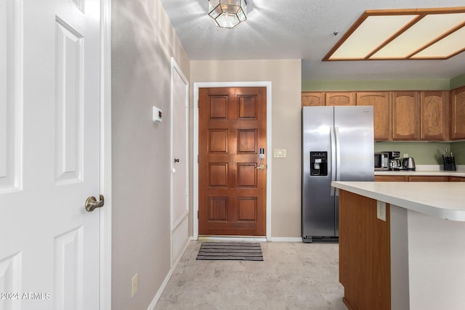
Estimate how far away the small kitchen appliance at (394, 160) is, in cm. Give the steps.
Edge pixels: (394, 151), (394, 170)
True span ≈ 32.4 cm
Span in pixels = 170 - 151 = 19 px
Focal length ≈ 220 px
Depth = focal length * true span / span in pixels = 220 * 32.4 / 19 = 375.2 cm
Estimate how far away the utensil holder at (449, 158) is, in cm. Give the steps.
Edge pixels: (446, 148), (449, 171)
True span ≈ 38.4 cm
Span in pixels = sqrt((449 - 446)^2 + (171 - 148)^2) = 23 px
Depth = focal length * true span / span in pixels = 220 * 38.4 / 23 = 367.3 cm
